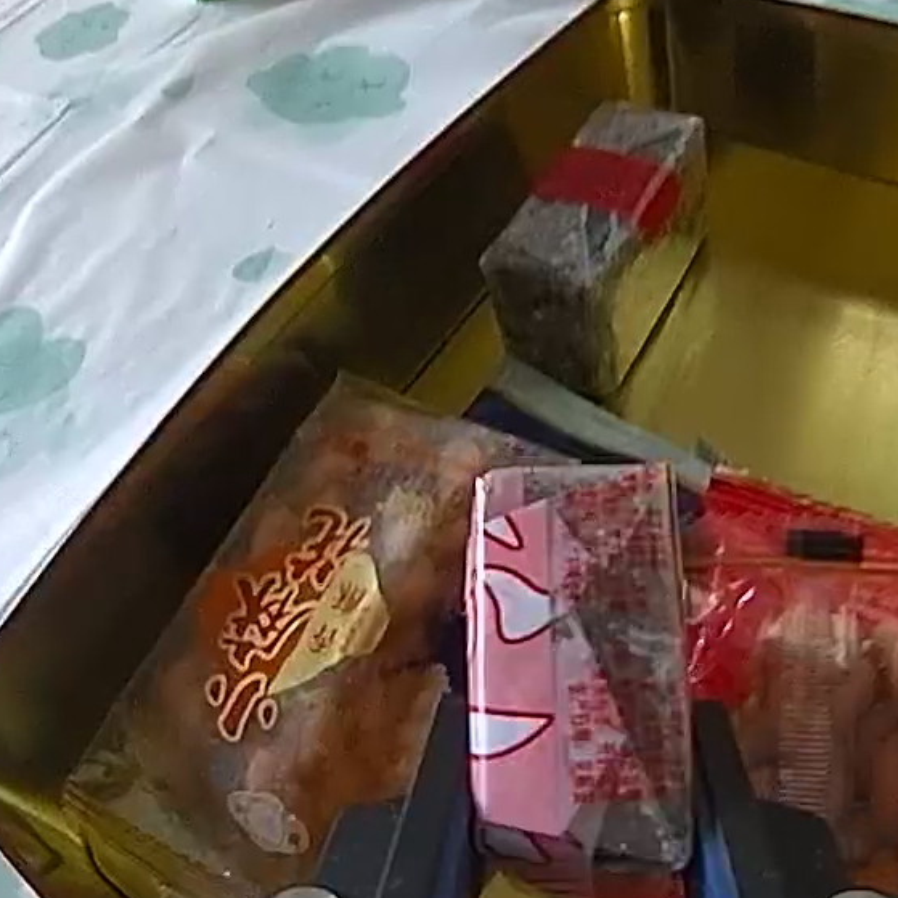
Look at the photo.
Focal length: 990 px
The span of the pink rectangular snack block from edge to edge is 2.3 cm.
